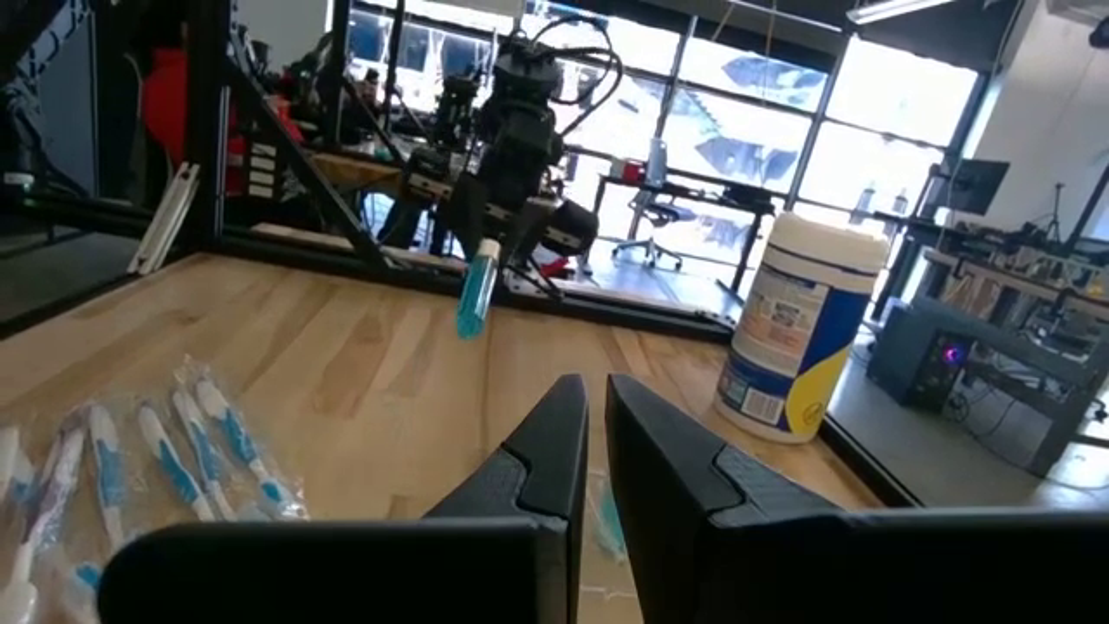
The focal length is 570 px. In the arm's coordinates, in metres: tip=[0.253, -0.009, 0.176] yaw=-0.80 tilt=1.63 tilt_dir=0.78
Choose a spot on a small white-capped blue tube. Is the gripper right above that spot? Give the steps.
Small white-capped blue tube: at (479, 285)
Where the gripper would land: below the picture
Gap right in the picture ~ -0.053 m
Gap up in the picture ~ 0.323 m
Picture right, in the arm's axes = (cos(yaw), sin(yaw)) = (cos(-0.80), sin(-0.80)) = (0.697, -0.717)
Picture up, in the arm's axes = (-sin(yaw), cos(yaw)) = (0.717, 0.697)
Move = gap right * picture right + gap up * picture up = -0.053 * (0.697, -0.717) + 0.323 * (0.717, 0.697) = (0.195, 0.263) m
Target = tip + move = (0.253, -0.009) + (0.195, 0.263) = (0.448, 0.254) m
Length of the move = sqrt(0.195**2 + 0.263**2) = 0.327 m
Lined up (within 0.02 m)? 0.327 >= 0.02, so no
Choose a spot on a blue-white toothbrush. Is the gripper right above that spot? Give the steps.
Blue-white toothbrush: at (217, 408)
Where the gripper would land: below the picture
Gap right in the picture ~ -0.217 m
Gap up in the picture ~ 0.261 m
Picture right, in the arm's axes = (cos(yaw), sin(yaw)) = (cos(-0.80), sin(-0.80)) = (0.697, -0.717)
Picture up, in the arm's axes = (-sin(yaw), cos(yaw)) = (0.717, 0.697)
Move = gap right * picture right + gap up * picture up = -0.217 * (0.697, -0.717) + 0.261 * (0.717, 0.697) = (0.036, 0.338) m
Target = tip + move = (0.253, -0.009) + (0.036, 0.338) = (0.289, 0.329) m
Length of the move = sqrt(0.036**2 + 0.338**2) = 0.340 m
Lined up (within 0.02 m)? 0.340 >= 0.02, so no
